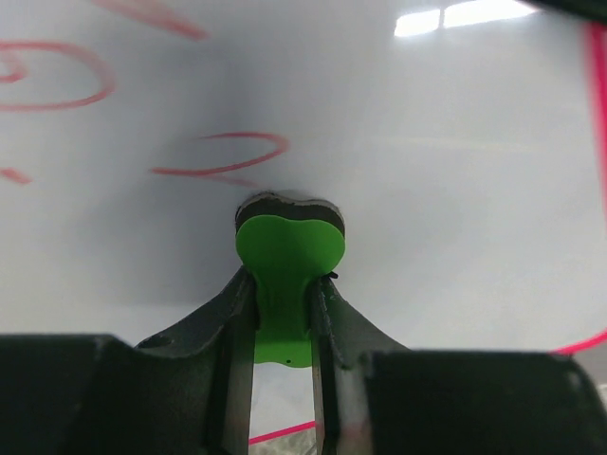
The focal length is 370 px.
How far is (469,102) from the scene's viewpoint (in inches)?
5.28

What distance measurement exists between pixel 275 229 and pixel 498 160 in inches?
3.87

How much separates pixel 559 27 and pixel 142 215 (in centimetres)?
16.2

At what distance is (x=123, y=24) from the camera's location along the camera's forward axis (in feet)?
0.350

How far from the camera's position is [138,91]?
119 millimetres

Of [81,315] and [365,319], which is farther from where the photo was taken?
[81,315]

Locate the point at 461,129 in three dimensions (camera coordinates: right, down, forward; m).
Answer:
(0.061, -0.038, 0.140)

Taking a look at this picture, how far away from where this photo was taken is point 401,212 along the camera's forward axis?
162 mm

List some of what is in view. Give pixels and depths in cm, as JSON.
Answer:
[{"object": "board", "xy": [455, 171], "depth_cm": 15.2}, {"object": "green eraser", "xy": [285, 257], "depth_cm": 12.5}]

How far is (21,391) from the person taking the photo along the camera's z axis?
0.034 m

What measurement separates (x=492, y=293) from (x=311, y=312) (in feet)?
0.420

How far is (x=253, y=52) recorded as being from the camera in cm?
11.6

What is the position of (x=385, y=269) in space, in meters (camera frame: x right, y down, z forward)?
(0.041, 0.020, 0.182)

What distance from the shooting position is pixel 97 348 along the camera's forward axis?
3.6cm

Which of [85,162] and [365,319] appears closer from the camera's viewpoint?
[365,319]

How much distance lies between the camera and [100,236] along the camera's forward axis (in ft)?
0.493

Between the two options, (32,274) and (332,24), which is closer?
(332,24)

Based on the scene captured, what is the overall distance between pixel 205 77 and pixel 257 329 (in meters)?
0.090
